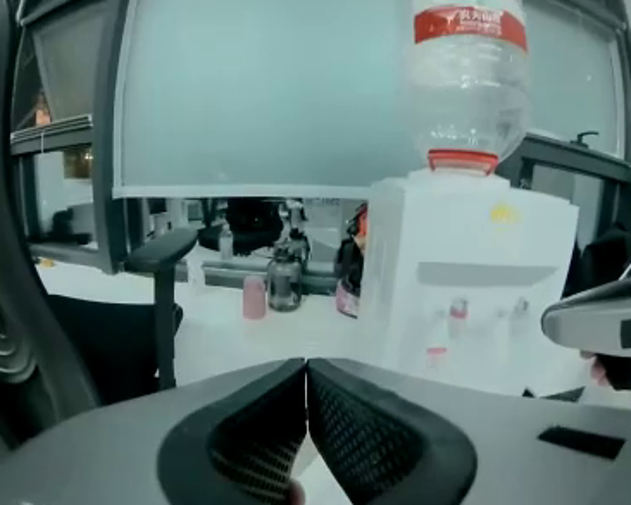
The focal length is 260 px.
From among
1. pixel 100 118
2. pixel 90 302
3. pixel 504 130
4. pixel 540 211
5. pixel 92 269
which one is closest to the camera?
pixel 540 211

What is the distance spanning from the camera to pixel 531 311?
1.207 ft

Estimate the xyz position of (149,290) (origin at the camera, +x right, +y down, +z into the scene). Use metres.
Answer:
(-0.662, 0.161, 0.925)

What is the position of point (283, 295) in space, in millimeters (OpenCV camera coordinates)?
(-107, 147, 873)

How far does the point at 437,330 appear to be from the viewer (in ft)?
1.280

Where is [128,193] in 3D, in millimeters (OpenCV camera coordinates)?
(-838, -254, 983)

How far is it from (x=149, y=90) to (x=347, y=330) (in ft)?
4.019

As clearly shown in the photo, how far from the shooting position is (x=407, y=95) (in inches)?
14.87

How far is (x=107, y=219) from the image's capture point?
935 millimetres

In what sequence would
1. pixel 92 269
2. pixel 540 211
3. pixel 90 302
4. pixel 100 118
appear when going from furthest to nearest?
1. pixel 92 269
2. pixel 100 118
3. pixel 90 302
4. pixel 540 211

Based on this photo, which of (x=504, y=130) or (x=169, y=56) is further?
(x=169, y=56)

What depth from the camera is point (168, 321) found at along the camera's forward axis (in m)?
0.464

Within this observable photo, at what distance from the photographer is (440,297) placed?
0.375 meters

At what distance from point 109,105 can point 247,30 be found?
2.189ft

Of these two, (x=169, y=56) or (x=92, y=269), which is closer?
(x=169, y=56)

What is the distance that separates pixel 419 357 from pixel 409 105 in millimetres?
415

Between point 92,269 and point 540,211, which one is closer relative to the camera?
point 540,211

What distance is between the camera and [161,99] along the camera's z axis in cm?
86.7

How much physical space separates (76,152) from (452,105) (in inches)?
62.85

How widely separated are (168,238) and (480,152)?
1.931ft

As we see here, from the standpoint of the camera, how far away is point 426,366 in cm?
40.7

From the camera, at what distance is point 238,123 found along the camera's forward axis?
0.901 meters

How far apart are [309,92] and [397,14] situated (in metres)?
0.482
